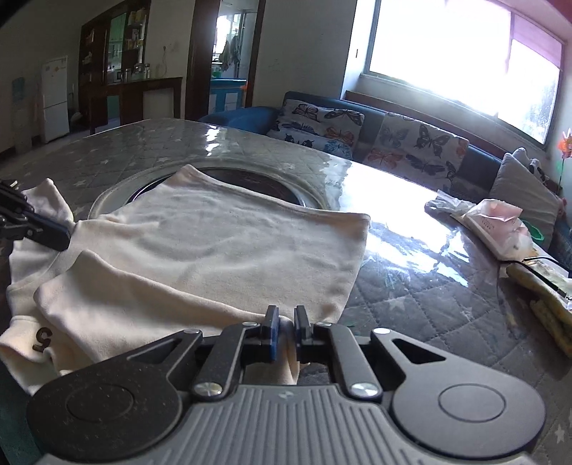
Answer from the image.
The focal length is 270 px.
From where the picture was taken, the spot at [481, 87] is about 1686 mm away.
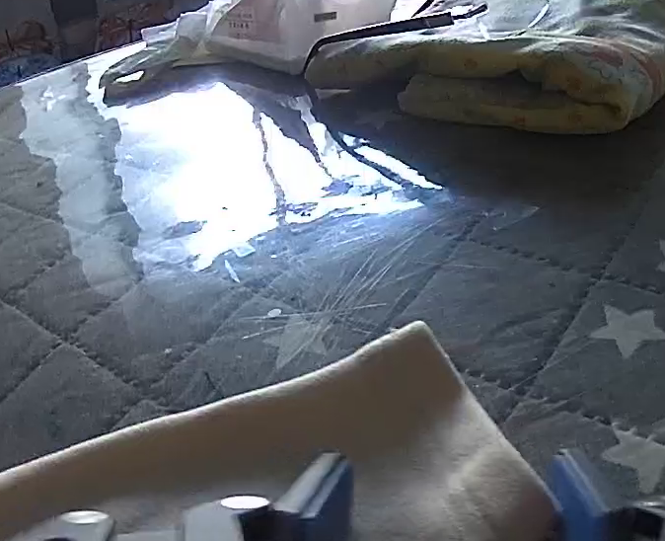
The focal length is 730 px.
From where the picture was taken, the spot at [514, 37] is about 305 mm away.
